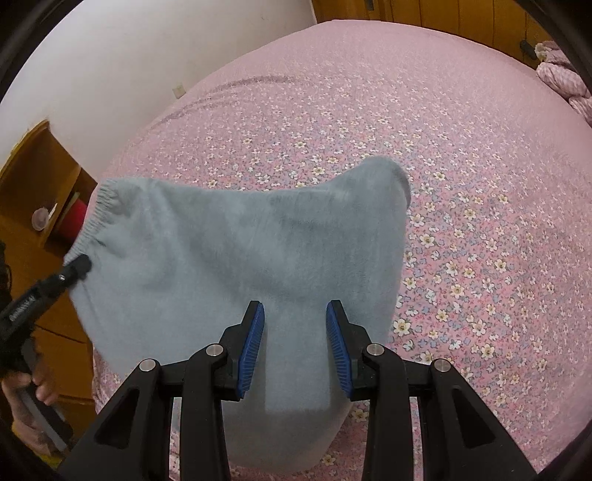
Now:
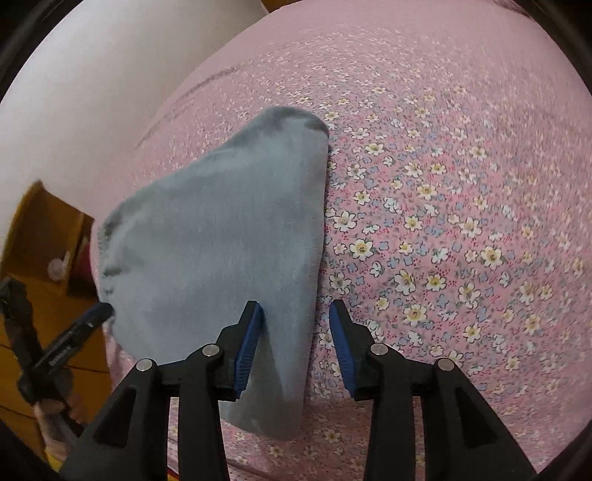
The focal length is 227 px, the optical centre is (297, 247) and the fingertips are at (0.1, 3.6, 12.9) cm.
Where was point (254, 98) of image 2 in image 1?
[314, 130]
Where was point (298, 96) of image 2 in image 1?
[363, 150]
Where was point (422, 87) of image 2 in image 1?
[474, 185]
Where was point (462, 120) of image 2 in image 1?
[498, 231]
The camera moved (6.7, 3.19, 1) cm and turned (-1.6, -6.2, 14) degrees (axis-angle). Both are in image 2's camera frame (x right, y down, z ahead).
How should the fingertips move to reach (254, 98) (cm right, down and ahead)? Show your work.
In image 1: (314, 130)
Lens distortion: too large to triangulate
Estimated depth ≈ 24.5 cm
Right of the camera ≈ -5.5 cm
Down from the camera ≈ -19.4 cm
From the fingertips = (right, down, depth) - fingertips = (-5.5, -19.4, 24.5) - (0.1, 3.6, 12.9) = (-5.6, -23.0, 11.6) cm
Would closing now pinch that exact spot? no
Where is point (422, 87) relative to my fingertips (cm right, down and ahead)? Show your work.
In image 1: (474, 185)
Lens distortion: too large to triangulate
Estimated depth ≈ 13.6 cm
Right of the camera ≈ 10.8 cm
Down from the camera ≈ -13.8 cm
From the fingertips = (right, down, depth) - fingertips = (10.8, -13.8, 13.6) - (0.1, 3.6, 12.9) = (10.7, -17.4, 0.7) cm
Would closing now pinch that exact spot? no
